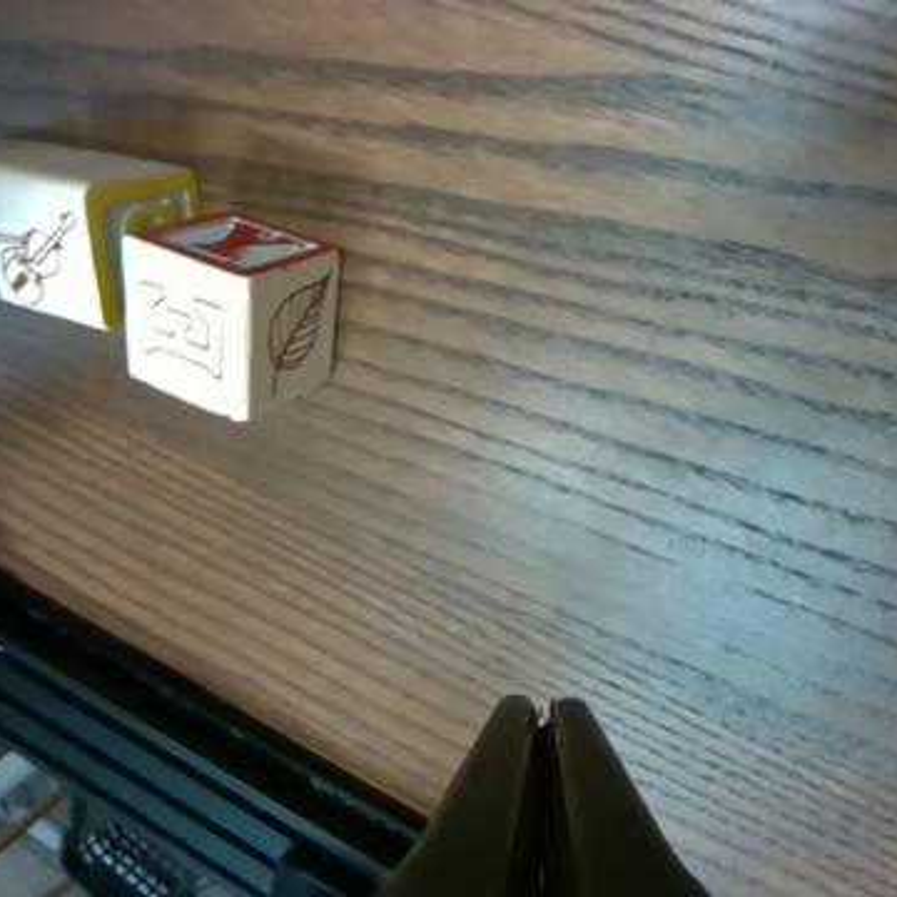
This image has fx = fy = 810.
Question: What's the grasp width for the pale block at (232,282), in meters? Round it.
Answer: around 0.04 meters

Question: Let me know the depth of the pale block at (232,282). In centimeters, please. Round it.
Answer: around 15 centimeters

